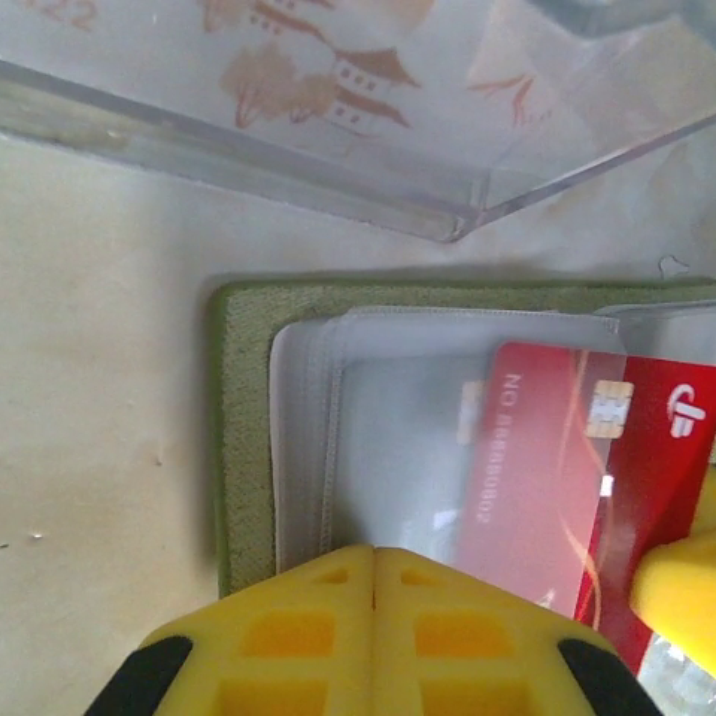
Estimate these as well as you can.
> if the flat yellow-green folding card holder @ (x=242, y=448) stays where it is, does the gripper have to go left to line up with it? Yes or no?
yes
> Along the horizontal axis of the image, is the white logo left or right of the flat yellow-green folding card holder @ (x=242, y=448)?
right
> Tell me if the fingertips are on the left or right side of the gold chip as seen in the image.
left
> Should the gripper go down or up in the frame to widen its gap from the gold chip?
down
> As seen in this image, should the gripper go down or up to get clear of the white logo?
down
